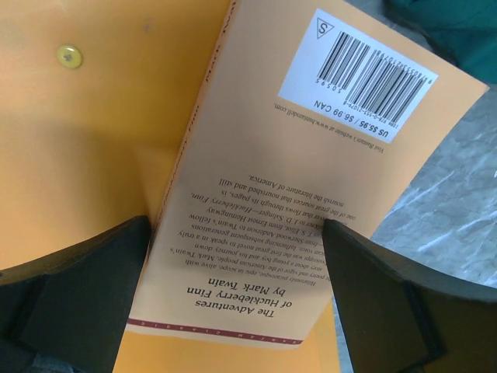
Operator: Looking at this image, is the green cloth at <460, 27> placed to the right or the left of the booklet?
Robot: right
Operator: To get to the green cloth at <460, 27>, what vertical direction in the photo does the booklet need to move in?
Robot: up
